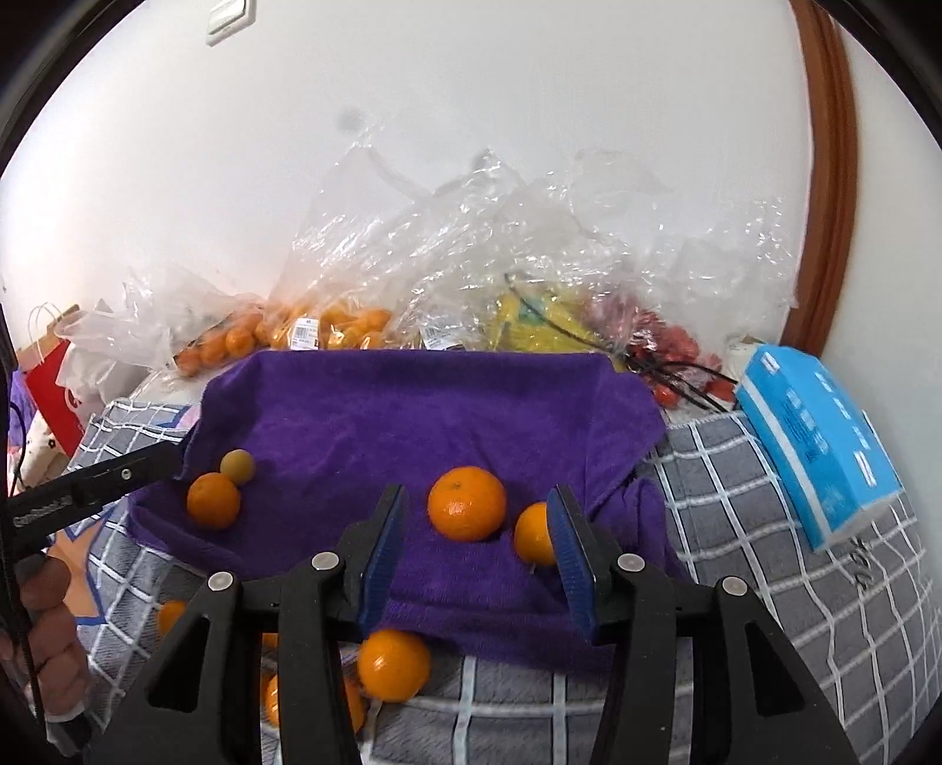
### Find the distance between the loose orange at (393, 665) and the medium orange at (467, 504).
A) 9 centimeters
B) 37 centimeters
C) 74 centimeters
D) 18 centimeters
A

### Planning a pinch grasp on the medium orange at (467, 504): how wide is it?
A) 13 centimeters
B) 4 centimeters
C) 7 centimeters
B

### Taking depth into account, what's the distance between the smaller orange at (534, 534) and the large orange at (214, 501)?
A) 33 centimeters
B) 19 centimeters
B

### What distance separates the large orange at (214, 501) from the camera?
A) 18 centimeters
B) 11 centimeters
A

